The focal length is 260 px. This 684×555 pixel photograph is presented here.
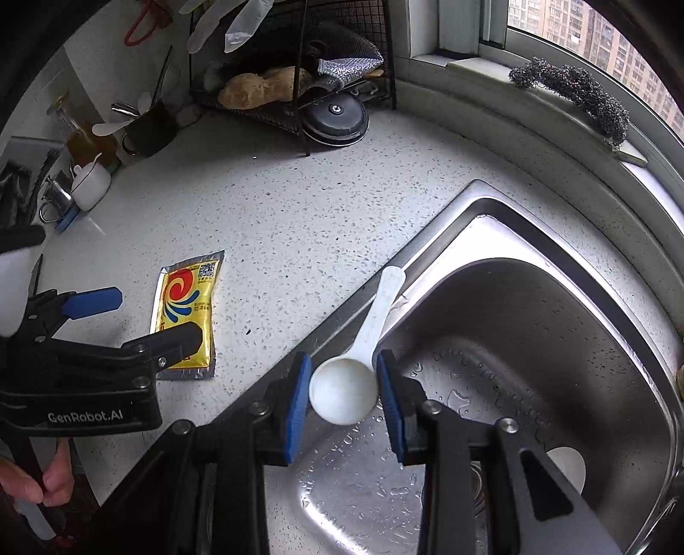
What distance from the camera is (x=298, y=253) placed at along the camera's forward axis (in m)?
0.20

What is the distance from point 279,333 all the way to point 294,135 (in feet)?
0.83

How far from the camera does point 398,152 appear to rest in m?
0.25

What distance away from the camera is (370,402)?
4.42 inches

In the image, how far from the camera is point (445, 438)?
6.2 cm

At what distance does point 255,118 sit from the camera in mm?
288

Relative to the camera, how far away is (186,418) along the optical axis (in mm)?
150

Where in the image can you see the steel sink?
[534,341]

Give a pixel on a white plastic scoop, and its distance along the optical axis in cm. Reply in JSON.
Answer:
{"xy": [344, 394], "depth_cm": 11.5}

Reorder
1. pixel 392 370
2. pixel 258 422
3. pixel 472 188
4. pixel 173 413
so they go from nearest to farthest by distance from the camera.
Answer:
1. pixel 258 422
2. pixel 392 370
3. pixel 173 413
4. pixel 472 188

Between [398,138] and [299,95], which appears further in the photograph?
[398,138]

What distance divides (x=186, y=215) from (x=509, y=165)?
369mm

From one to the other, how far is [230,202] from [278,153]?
85 mm

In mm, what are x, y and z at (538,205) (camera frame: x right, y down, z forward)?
(197, -87, 198)

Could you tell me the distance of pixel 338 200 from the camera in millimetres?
220

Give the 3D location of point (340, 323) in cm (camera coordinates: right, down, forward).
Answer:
(-0.2, 2.1, 16.8)

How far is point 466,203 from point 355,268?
115 millimetres

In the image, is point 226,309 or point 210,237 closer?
point 226,309

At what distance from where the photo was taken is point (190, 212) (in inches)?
9.58
